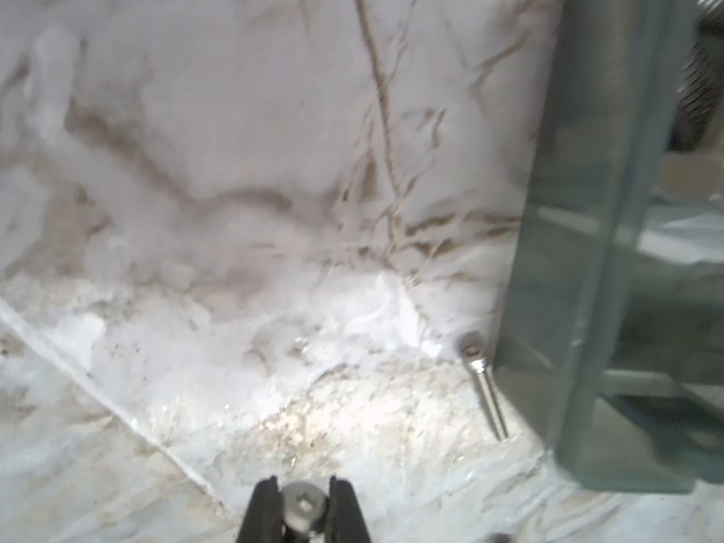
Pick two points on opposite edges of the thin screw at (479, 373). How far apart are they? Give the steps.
True size ≈ 3.9 cm
Edges: (467, 334), (501, 441)
Size in pixels = √((501 − 467)² + (441 − 334)²) = 112 px
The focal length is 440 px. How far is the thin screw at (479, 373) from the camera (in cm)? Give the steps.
Distance from the camera = focal length × true size ÷ size in pixels = 440 × 3.9 ÷ 112 = 15.3 cm
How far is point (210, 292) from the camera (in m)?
0.142
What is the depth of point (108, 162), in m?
0.132
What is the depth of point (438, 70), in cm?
13.3
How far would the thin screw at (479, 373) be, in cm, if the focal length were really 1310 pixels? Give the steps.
Distance from the camera = focal length × true size ÷ size in pixels = 1310 × 3.9 ÷ 112 = 45.6 cm
